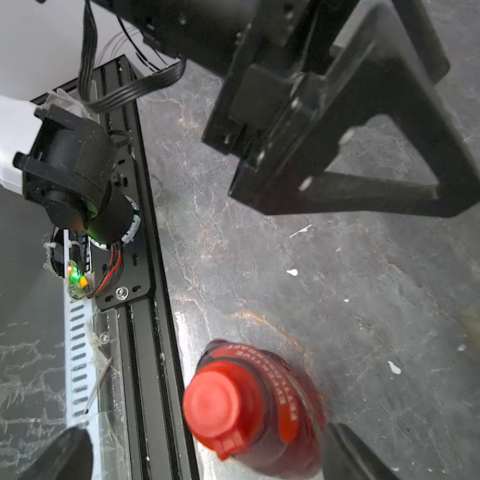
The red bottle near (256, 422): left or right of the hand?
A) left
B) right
B
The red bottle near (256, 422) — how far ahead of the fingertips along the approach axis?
17 millimeters
